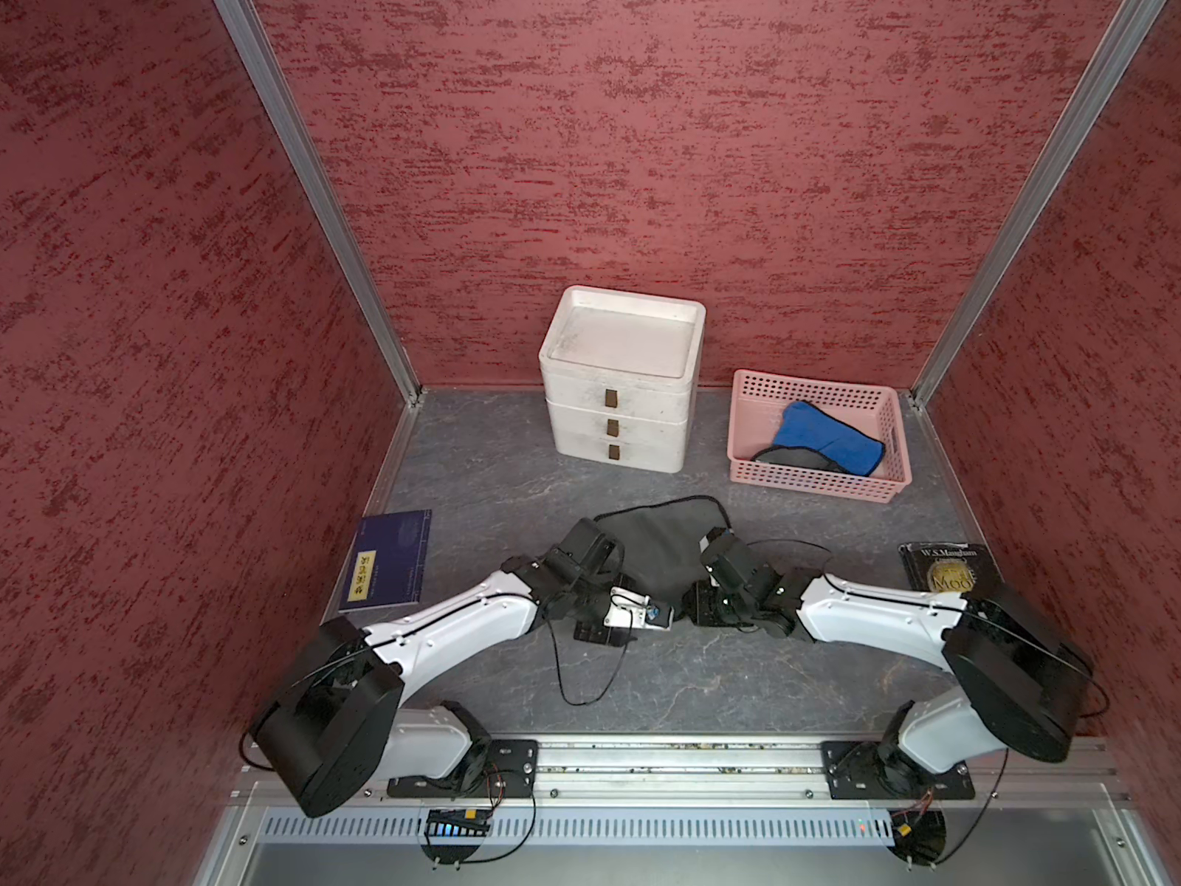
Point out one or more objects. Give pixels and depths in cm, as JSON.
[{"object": "blue grey dishcloth", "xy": [807, 435], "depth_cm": 114.1}, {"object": "purple book", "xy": [389, 569], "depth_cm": 93.8}, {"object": "white three-drawer storage unit", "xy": [621, 368], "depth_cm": 92.7}]
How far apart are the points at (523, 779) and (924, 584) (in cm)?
71.1
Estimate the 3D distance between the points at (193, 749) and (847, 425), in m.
1.20
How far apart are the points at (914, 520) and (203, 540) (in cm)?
113.6
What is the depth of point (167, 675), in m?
0.63
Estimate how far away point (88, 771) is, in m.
0.54
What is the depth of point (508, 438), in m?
1.15
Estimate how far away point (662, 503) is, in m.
1.04
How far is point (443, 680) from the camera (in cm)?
83.7
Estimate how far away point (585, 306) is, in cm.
103.8
